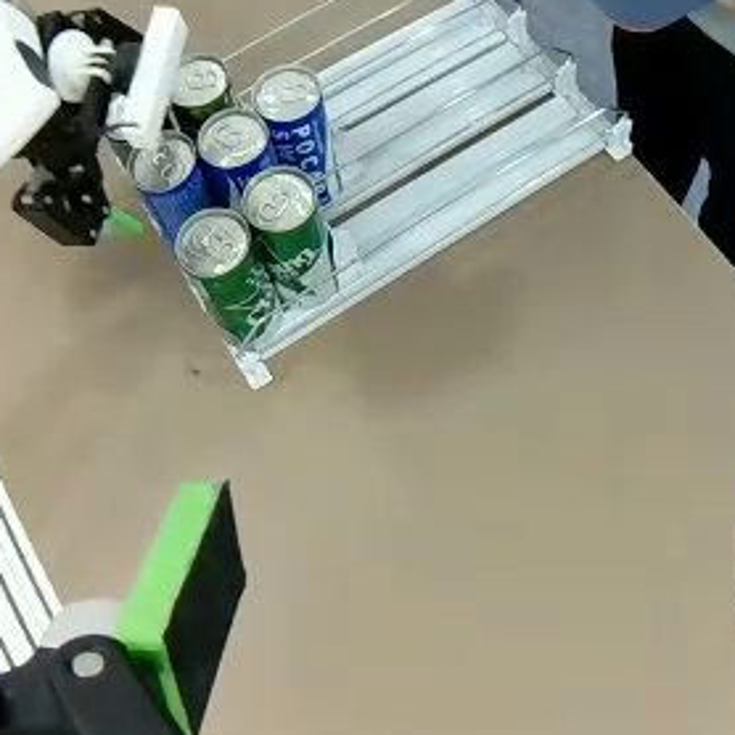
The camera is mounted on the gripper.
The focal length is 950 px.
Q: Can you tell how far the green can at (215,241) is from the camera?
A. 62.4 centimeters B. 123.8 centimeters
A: A.
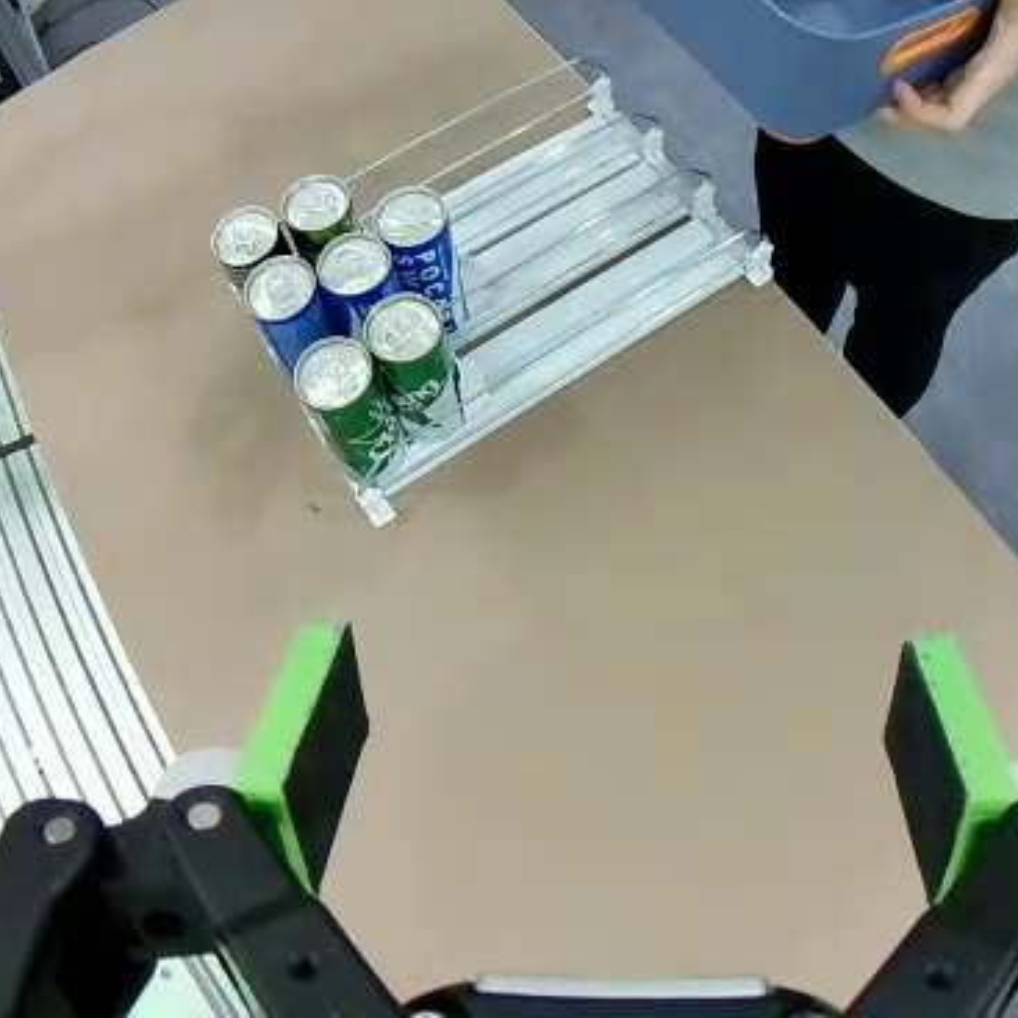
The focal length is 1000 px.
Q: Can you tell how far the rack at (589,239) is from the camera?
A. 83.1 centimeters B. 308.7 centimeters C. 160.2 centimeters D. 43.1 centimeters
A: A.
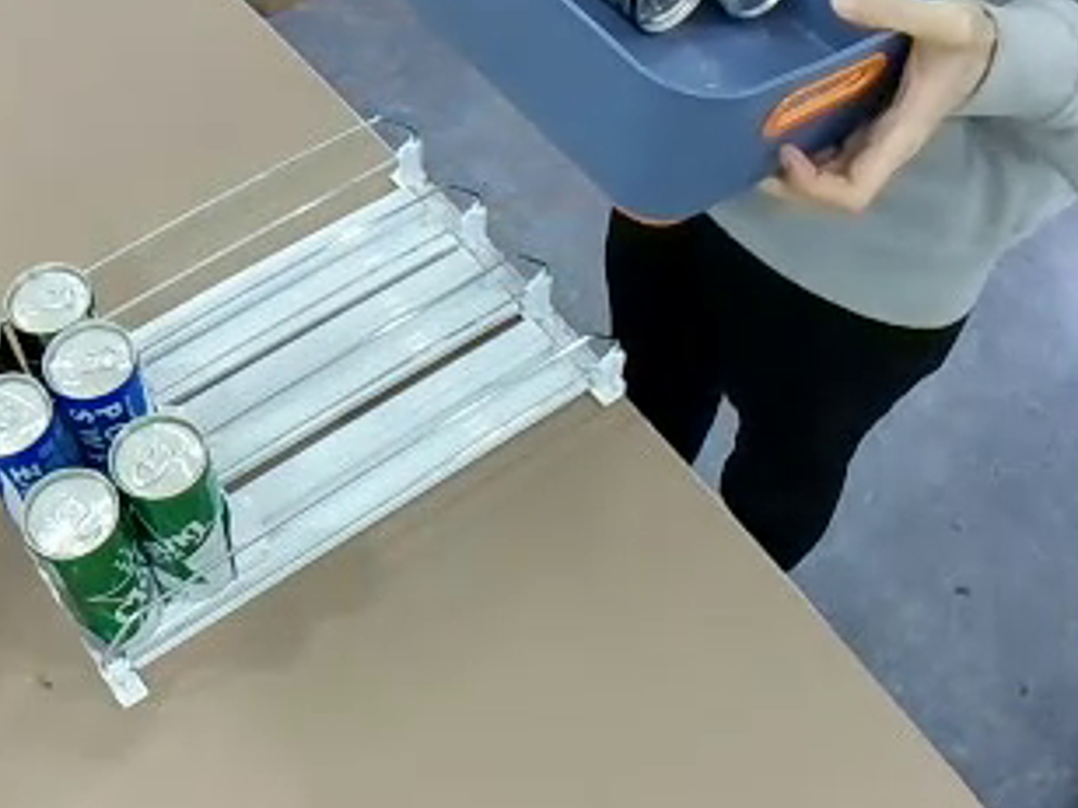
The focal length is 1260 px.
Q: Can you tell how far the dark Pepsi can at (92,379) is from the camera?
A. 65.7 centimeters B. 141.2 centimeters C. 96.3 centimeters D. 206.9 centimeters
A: A.
